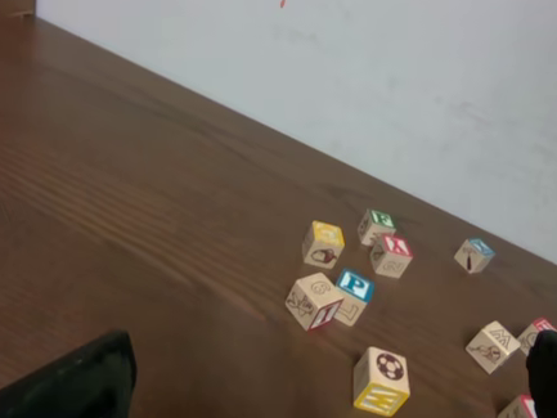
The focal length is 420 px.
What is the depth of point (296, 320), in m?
0.334
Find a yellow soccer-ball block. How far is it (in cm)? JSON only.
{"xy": [381, 380], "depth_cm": 28.1}
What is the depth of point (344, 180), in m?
0.579
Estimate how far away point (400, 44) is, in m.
0.549
